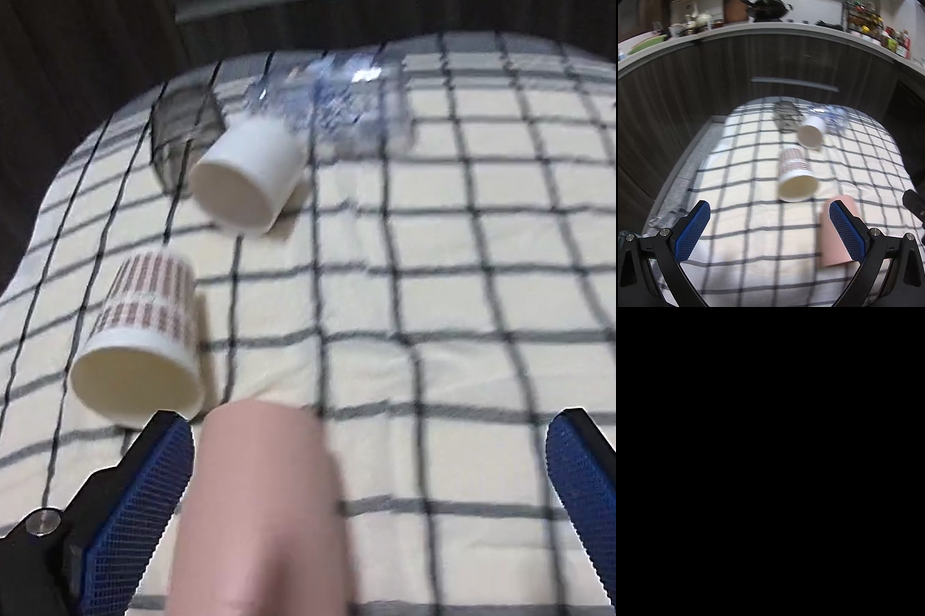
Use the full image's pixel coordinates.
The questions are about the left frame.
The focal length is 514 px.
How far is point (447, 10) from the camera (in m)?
0.856
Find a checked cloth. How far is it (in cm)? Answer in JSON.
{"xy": [487, 340], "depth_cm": 28.1}
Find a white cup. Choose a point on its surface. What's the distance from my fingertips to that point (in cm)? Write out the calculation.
Where the fingertips would meet: at (374, 418), depth ≈ 12.9 cm
White cup: at (245, 186), depth ≈ 32.0 cm
Ahead = object depth - fingertip depth = 32.0 - 12.9 = 19.1 cm
Right of the fingertips ≈ -8.1 cm
Down from the fingertips ≈ -9.5 cm
Total distance = sqrt(ahead^2 + right^2 + down^2) = sqrt(19.1^2 + (-8.1)^2 + (-9.5)^2) = 22.8 cm
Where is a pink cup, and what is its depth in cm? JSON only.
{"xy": [262, 531], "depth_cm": 16.9}
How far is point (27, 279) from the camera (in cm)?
36.8
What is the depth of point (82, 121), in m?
1.082
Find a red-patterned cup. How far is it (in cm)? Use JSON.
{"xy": [145, 340], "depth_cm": 23.2}
